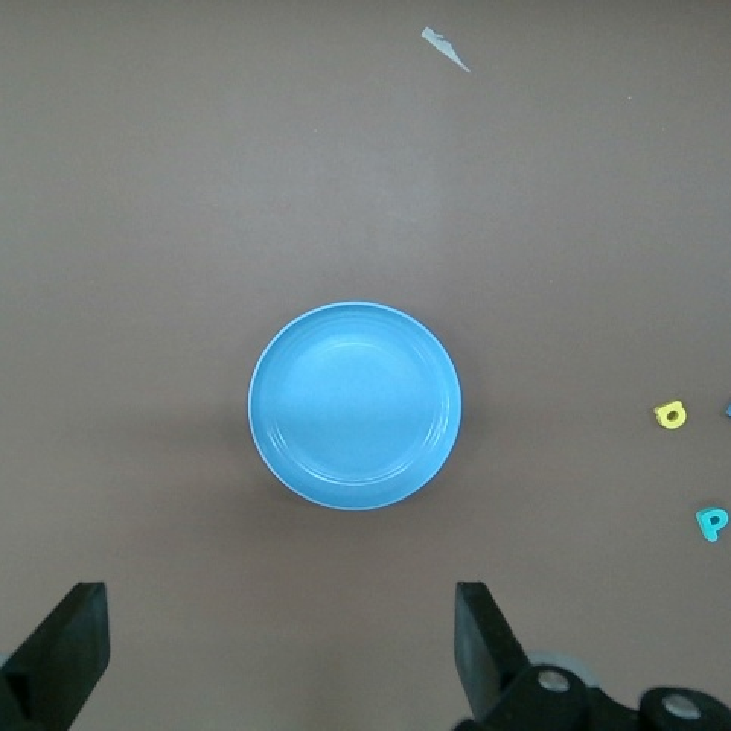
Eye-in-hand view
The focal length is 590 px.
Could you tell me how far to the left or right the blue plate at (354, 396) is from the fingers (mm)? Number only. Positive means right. 42
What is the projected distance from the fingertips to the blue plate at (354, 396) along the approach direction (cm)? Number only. 40.2
